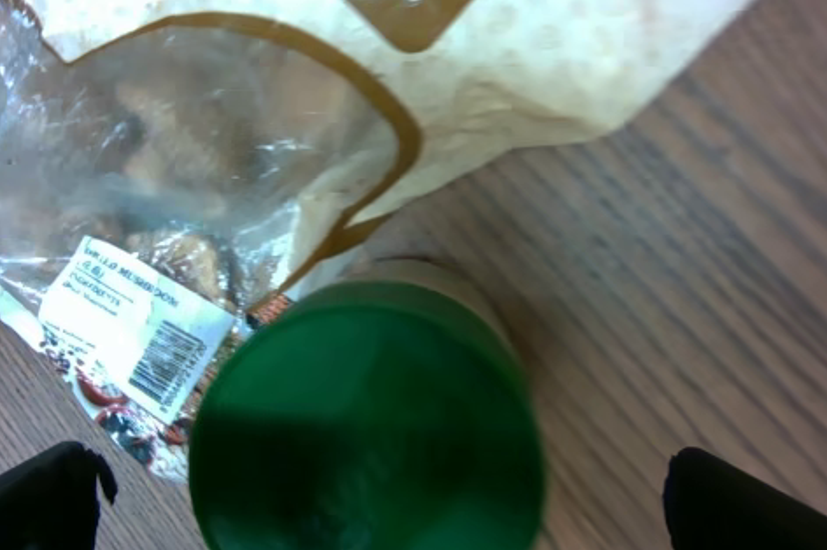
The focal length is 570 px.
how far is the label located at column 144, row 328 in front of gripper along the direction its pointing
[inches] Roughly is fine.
Close to 3in.
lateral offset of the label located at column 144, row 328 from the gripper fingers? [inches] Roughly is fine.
3in left, roughly.
